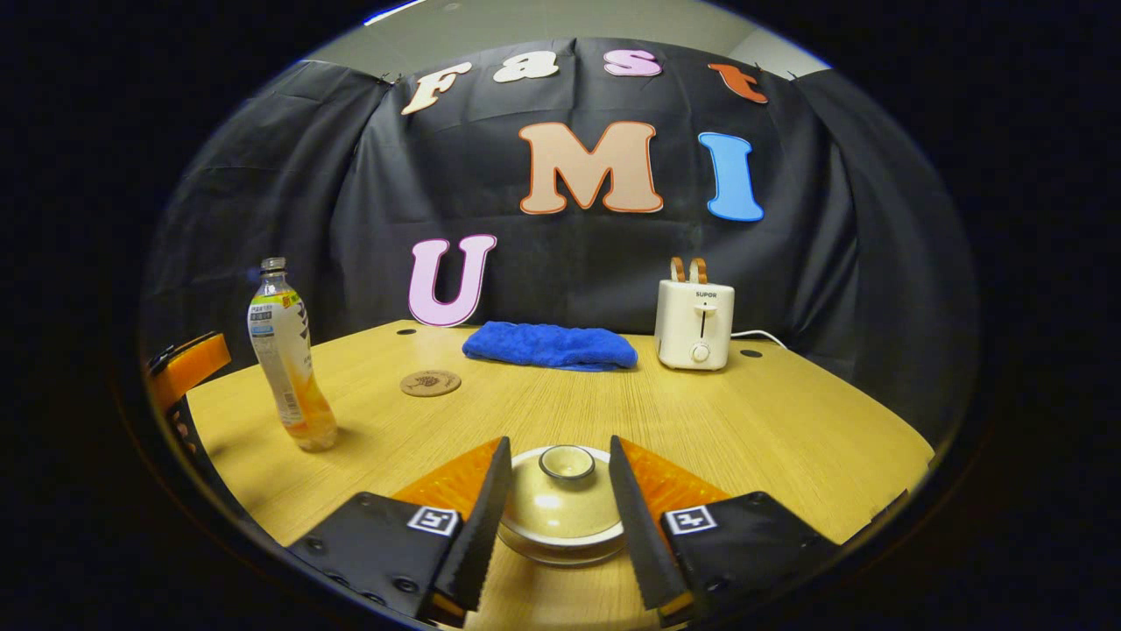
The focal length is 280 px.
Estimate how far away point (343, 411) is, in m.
0.271
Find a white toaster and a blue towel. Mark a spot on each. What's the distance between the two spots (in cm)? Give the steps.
White toaster: pixel (697, 319), depth ≈ 45.1 cm
Blue towel: pixel (550, 346), depth ≈ 54.1 cm
Difference in the image plane ≈ 26.7 cm
Depth difference = 54.1 - 45.1 = 9.0 cm
Straight-line distance = √(difference in the image plane² + depth difference²) = √(26.7² + 9.0²) = 28.2 cm
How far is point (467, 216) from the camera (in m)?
0.746
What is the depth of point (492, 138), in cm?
64.8
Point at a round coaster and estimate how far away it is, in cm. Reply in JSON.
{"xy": [430, 383], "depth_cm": 39.5}
